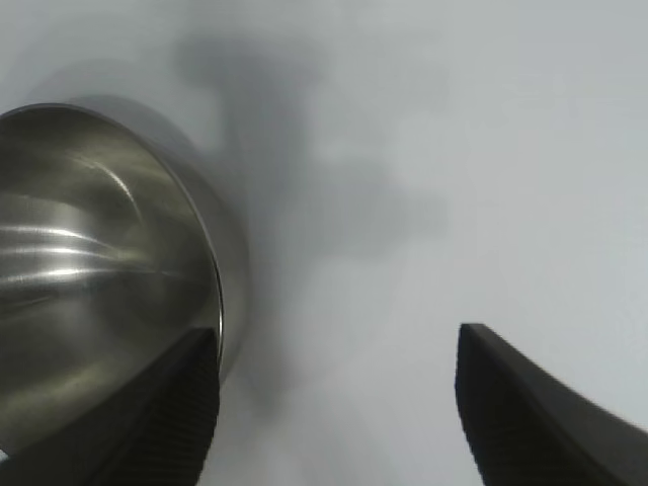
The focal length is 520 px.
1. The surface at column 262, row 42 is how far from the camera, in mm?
309 mm.
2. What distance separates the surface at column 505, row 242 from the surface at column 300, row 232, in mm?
approx 113 mm
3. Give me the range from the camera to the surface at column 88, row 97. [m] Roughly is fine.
Roughly 0.35 m from the viewpoint.
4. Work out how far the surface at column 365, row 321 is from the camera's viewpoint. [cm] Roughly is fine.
I'd say 29 cm.
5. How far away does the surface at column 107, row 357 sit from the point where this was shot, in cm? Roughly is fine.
The camera is 33 cm from the surface at column 107, row 357.
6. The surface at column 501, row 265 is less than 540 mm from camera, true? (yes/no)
Yes.
